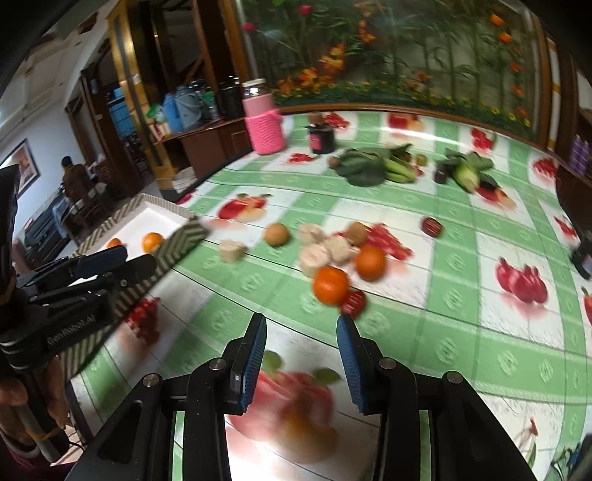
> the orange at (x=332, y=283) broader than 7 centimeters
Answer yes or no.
no
